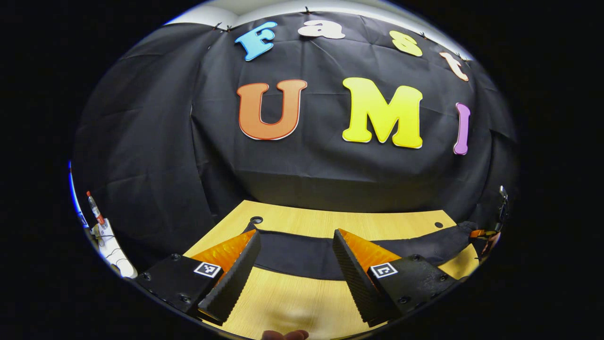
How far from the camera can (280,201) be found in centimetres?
74.0

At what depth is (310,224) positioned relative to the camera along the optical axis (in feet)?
1.971

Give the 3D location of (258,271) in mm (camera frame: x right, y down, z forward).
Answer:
(-126, 323, 339)

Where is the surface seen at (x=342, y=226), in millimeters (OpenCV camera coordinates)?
(171, 252, 577)

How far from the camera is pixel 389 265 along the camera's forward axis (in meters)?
0.066

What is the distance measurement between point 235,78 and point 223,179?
0.640m

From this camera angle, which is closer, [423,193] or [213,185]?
[423,193]

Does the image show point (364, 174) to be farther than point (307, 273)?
Yes

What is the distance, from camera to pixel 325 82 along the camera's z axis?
1.725ft

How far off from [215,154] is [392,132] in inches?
33.65

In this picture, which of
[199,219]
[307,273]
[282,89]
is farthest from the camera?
[199,219]

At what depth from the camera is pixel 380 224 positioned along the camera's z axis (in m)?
0.570

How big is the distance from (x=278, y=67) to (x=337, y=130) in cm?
45.1

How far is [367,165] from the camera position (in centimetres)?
57.7

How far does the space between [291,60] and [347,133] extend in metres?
0.482

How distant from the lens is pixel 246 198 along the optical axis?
79.5 centimetres

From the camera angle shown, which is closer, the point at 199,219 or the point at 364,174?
the point at 364,174

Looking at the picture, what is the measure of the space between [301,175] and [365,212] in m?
0.377

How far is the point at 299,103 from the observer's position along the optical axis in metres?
0.576

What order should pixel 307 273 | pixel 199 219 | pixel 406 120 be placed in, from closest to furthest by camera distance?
1. pixel 307 273
2. pixel 406 120
3. pixel 199 219

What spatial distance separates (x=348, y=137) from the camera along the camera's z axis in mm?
565

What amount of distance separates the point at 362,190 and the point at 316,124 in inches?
14.72

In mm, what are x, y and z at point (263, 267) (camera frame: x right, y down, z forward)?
(-115, 316, 360)
